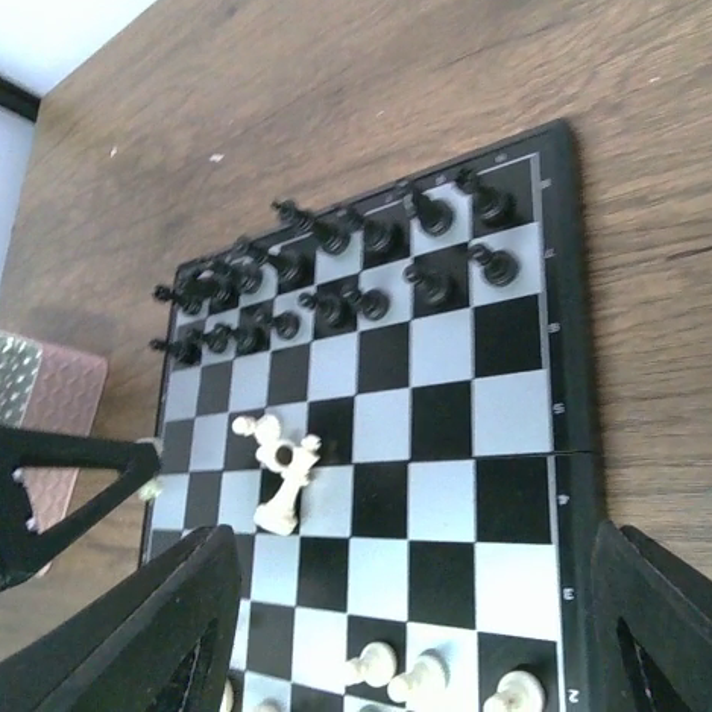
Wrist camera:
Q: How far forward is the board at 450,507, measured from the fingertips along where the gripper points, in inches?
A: 4.6 inches
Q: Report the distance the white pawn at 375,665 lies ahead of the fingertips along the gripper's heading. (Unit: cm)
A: 8.6 centimetres
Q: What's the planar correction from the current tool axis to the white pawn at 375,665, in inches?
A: left: 0.6 inches / down: 5.6 inches
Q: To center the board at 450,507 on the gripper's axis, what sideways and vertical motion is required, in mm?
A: right: 15 millimetres / down: 88 millimetres
